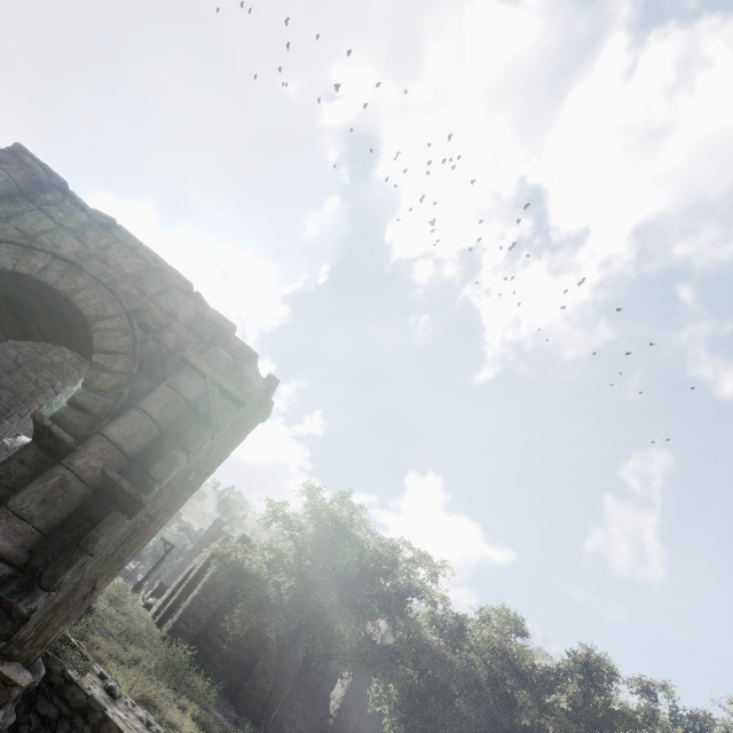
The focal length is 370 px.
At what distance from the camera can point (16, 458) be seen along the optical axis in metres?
5.55

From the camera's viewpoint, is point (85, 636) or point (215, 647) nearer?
point (85, 636)

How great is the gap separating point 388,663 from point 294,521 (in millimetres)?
6225

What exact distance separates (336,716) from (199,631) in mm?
8863

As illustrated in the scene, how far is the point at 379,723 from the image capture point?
25.4 m

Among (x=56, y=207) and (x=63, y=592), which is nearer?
(x=63, y=592)

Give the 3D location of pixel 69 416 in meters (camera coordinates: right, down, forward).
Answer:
(-4.91, 0.82, 6.06)

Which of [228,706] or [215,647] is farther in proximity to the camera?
[215,647]

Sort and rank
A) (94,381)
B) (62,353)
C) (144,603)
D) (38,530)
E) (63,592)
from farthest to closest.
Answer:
1. (144,603)
2. (62,353)
3. (94,381)
4. (38,530)
5. (63,592)

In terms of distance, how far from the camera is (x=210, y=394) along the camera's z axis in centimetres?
532

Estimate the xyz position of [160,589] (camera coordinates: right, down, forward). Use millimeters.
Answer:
(-18528, 20077, 33031)

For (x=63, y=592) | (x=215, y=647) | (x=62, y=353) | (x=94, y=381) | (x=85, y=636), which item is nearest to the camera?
(x=63, y=592)

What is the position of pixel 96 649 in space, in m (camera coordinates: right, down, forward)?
(-6.64, 6.98, 9.02)

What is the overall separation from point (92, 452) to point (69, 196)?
621 centimetres

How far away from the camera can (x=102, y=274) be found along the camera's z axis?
7.48 metres

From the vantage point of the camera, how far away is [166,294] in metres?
7.86

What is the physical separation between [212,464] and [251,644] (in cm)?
2003

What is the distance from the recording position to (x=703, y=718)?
1648 cm

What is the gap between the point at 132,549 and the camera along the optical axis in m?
4.04

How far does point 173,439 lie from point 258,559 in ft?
34.8

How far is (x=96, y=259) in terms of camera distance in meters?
7.59

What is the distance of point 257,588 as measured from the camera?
47.0 feet

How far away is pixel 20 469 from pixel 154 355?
2624mm
